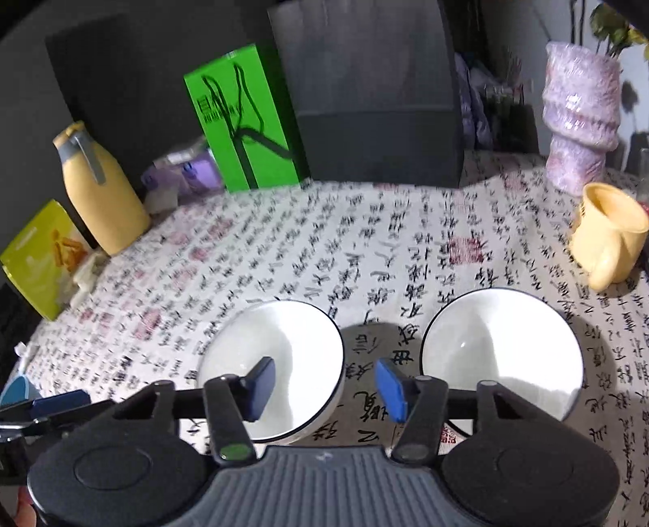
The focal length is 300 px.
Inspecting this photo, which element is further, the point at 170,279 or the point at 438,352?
the point at 170,279

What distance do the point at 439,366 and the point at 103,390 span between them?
0.387 m

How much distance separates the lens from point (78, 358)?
1.162 ft

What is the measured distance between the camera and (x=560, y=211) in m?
0.322

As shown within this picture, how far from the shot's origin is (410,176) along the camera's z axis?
421mm

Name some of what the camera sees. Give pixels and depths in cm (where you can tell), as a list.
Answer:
- tipped yellow mug (609, 231)
- green box (243, 122): 45.9 cm
- black bag (373, 93): 34.9 cm
- yellow bottle (102, 191): 47.1 cm
- pink vase (580, 118)
- yellow packet (37, 256)

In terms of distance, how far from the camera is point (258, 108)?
0.433 m

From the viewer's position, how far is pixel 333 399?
7.06 inches

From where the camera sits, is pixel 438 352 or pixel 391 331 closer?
pixel 438 352

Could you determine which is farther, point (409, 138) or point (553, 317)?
point (409, 138)

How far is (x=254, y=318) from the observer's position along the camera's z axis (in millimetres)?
246

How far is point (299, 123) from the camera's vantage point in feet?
1.440

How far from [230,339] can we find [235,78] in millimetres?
434

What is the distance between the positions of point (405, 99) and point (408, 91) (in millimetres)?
14

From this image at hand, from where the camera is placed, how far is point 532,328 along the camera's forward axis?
0.597 ft

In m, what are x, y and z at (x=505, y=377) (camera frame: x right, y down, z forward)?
(0.143, 0.067, 0.203)

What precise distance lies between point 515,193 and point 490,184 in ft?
0.141

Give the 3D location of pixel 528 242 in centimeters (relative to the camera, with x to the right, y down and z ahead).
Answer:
(24.2, -6.1, 29.7)
